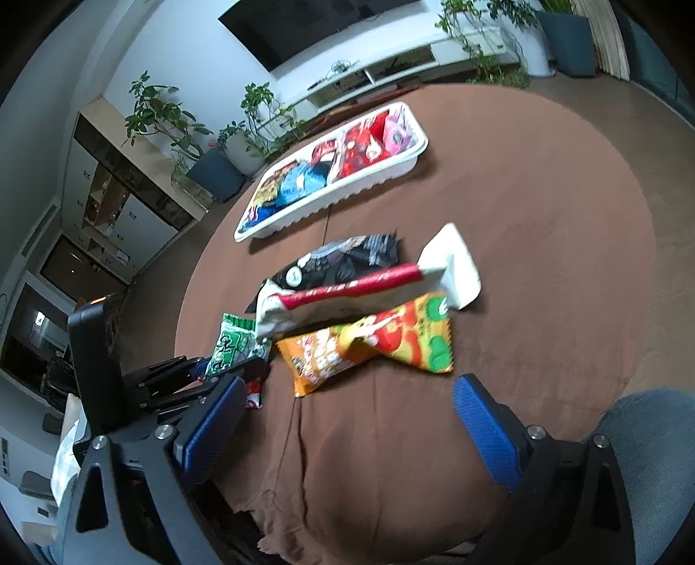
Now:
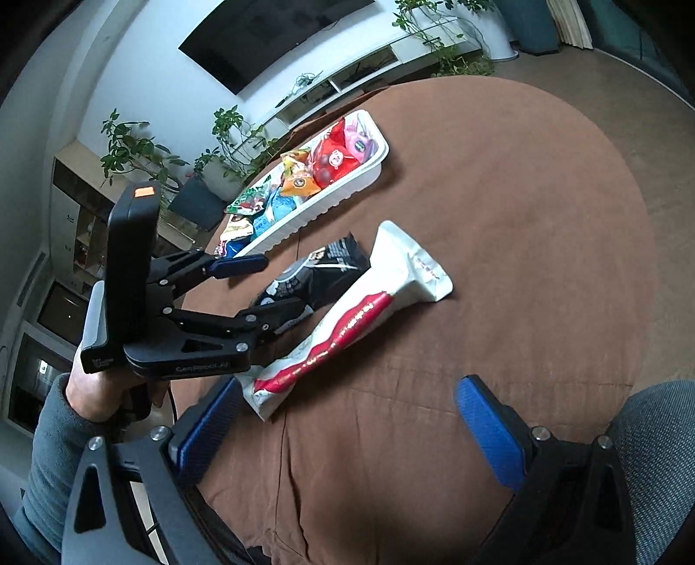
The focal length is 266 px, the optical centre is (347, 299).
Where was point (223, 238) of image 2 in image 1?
[253, 203]
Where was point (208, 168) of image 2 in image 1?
[232, 140]
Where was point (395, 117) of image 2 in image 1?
[433, 115]
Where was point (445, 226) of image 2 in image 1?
[472, 221]
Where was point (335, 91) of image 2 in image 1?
[369, 82]
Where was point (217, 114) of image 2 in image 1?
[248, 88]
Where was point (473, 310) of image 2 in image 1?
[492, 297]
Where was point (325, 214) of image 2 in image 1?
[357, 195]
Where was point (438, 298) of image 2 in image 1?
moved
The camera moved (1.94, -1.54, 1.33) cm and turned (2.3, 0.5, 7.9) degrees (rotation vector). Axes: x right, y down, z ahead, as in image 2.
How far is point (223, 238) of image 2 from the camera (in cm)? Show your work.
In image 1: (253, 203)
Lens distortion: too large to triangulate
Depth ~ 35.6 cm
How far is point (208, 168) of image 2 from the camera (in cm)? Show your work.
In image 1: (232, 140)
Lens distortion: too large to triangulate
Depth ~ 208.7 cm
